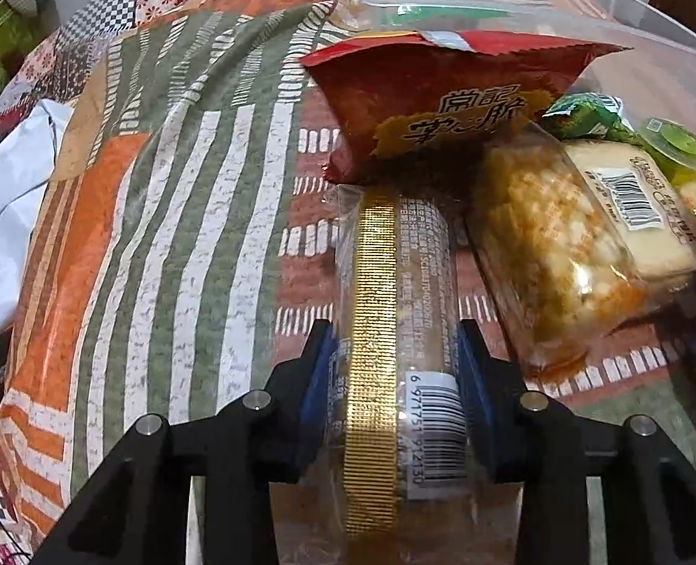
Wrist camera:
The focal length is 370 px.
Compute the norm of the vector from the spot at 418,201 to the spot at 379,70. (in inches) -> 2.0 inches
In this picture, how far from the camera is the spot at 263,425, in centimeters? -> 7.8 centimeters
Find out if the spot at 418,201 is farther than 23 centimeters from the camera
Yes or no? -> No
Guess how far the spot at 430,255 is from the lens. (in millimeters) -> 110 millimeters
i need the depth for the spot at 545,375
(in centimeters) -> 11.4 centimeters
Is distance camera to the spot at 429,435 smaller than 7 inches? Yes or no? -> Yes
